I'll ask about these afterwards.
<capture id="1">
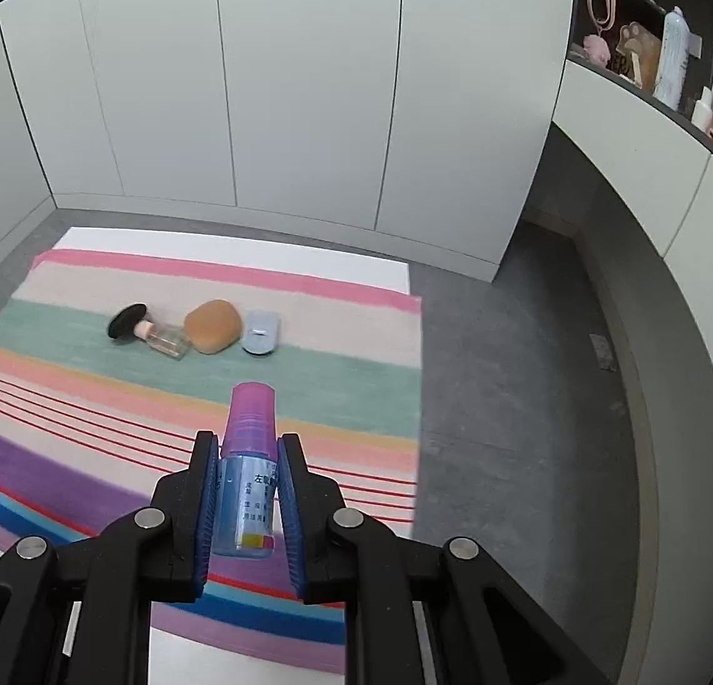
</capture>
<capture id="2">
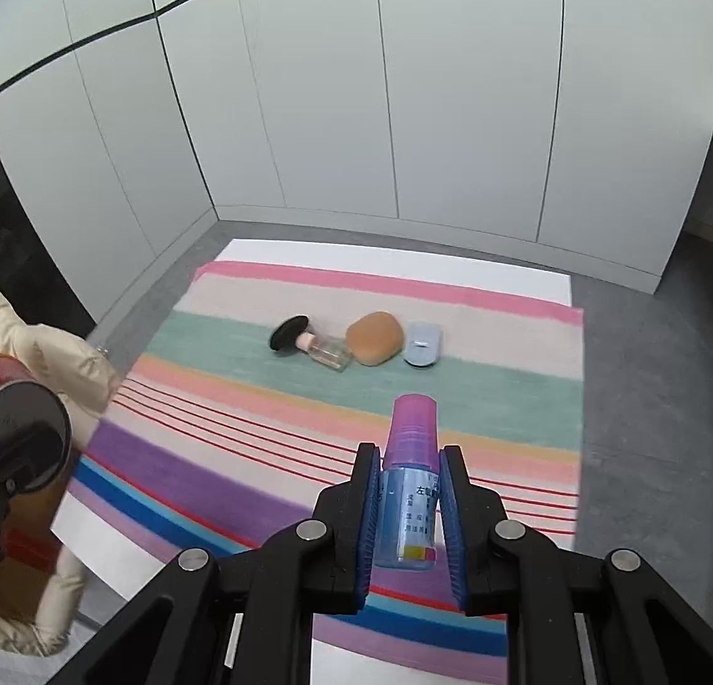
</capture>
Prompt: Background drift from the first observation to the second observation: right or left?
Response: Right

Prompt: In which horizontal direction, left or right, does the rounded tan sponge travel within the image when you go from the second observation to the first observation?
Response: Left

